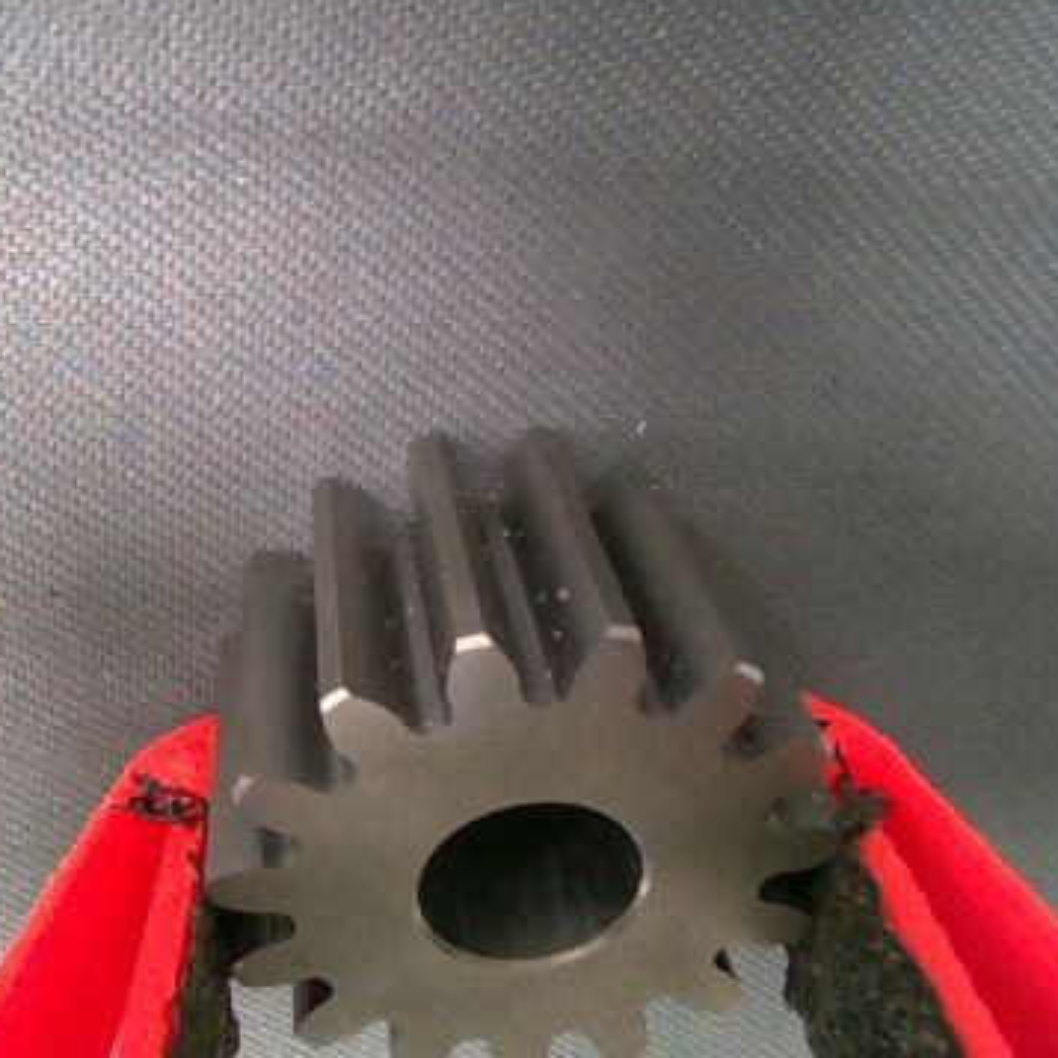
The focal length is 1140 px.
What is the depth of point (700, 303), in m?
0.090
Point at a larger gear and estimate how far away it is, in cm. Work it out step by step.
Position in the image: (514, 789)
Edge pixels: (220, 755), (822, 755)
Size in the image = 822 - 220 = 602 px
Real size ≈ 3.8 cm
Depth = focal length * real size / size in the image = 1140 * 3.8 / 602 = 7.2 cm
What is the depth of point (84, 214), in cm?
8.2
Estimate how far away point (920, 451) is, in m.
0.098
